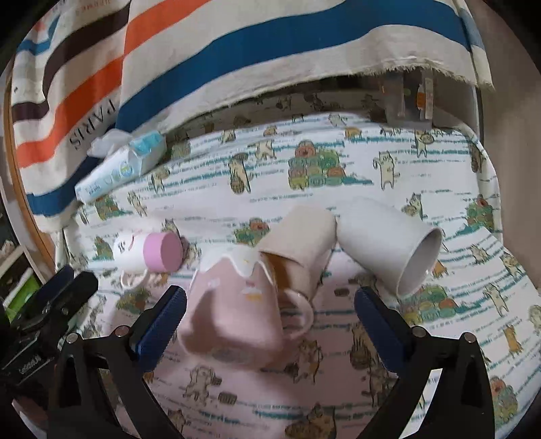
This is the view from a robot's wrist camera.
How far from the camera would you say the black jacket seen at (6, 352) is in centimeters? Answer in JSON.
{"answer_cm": null}
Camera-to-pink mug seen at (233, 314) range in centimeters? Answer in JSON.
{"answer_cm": 13.0}
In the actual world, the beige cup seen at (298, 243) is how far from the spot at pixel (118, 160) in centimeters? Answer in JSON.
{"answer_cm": 30.7}
